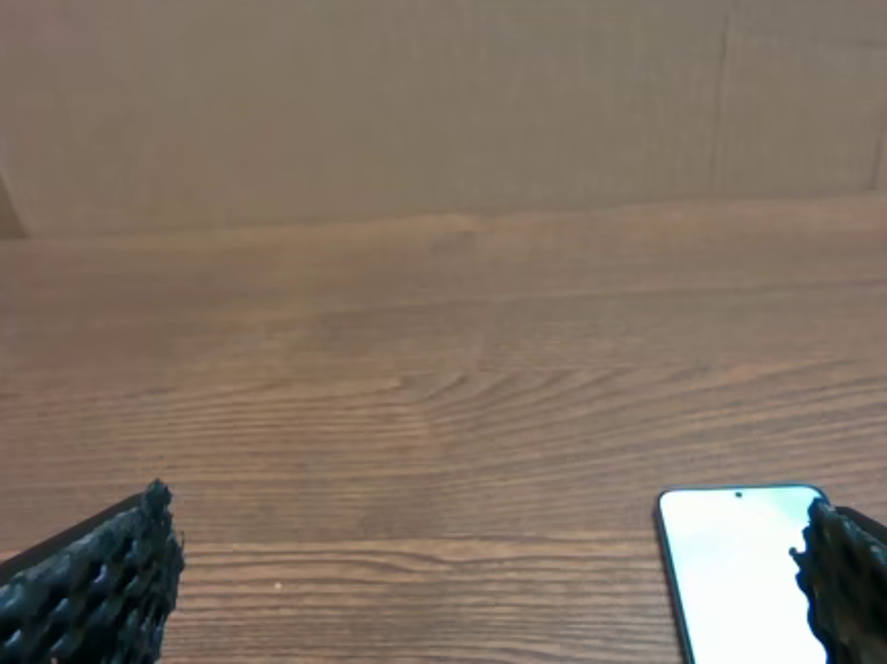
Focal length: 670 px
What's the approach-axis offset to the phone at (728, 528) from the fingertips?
150 mm.
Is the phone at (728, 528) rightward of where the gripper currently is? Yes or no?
Yes
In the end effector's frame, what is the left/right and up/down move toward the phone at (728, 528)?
Right: 104 mm and down: 150 mm.
